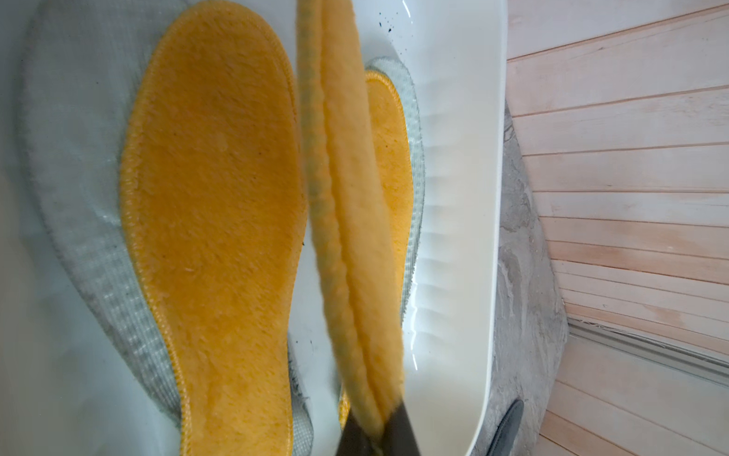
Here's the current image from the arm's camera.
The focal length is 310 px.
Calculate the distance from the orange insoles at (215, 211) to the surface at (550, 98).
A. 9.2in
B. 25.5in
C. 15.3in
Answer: C.
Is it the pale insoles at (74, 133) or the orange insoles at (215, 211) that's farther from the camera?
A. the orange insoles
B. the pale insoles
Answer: A.
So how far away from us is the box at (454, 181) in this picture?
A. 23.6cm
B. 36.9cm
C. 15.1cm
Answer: A.
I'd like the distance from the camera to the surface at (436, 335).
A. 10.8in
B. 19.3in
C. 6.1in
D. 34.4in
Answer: A.
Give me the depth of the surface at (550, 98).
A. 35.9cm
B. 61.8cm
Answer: A.
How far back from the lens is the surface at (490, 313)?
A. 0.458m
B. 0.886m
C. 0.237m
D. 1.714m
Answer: C.
